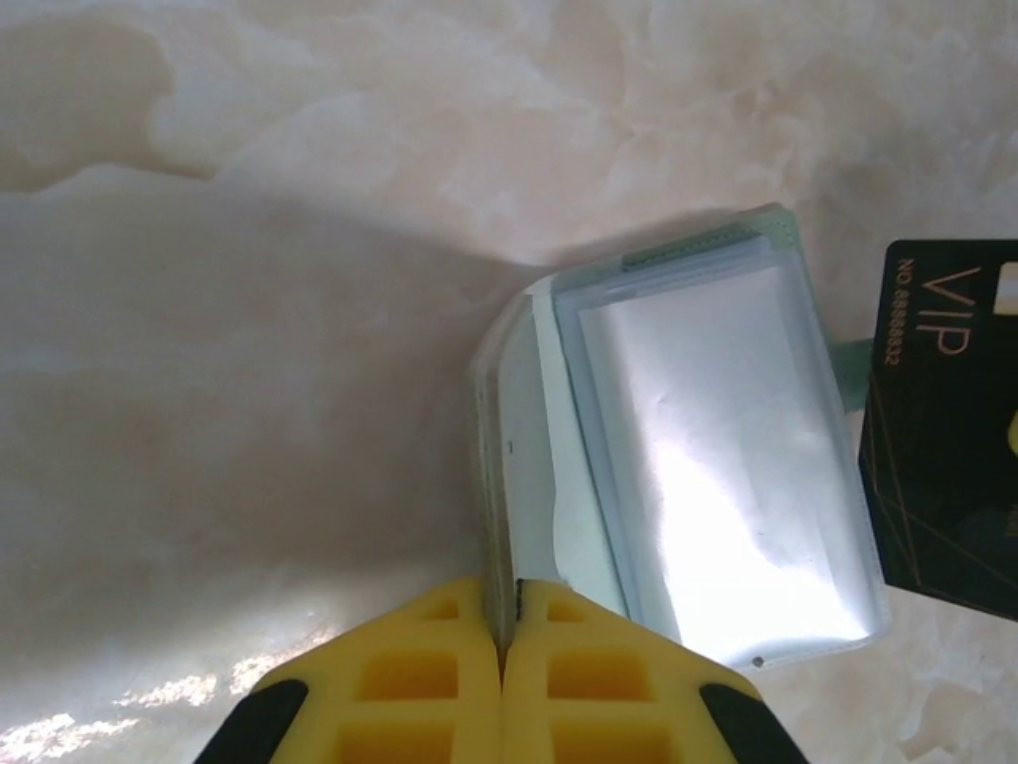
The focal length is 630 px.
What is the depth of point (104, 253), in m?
0.105
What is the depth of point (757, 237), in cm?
15.6
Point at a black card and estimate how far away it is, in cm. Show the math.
Pixel: (947, 432)
Edges: (938, 241), (938, 599)
Size in pixels = 599 − 241 = 358 px
Physical size ≈ 8.4 cm
Distance = focal length × physical size ÷ size in pixels = 630 × 8.4 ÷ 358 = 14.8 cm
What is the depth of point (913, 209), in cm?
19.7
